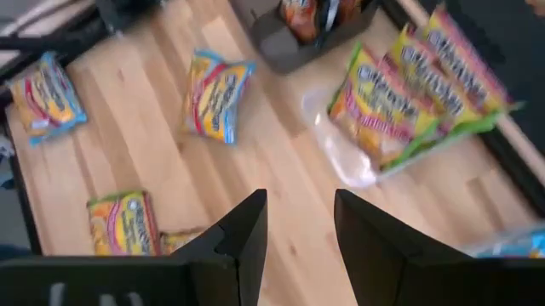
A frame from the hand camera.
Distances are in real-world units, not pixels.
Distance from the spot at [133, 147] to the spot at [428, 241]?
Approx. 20.4 inches

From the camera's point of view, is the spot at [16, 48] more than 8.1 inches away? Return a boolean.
True

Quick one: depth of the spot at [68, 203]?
Approx. 19.7 inches

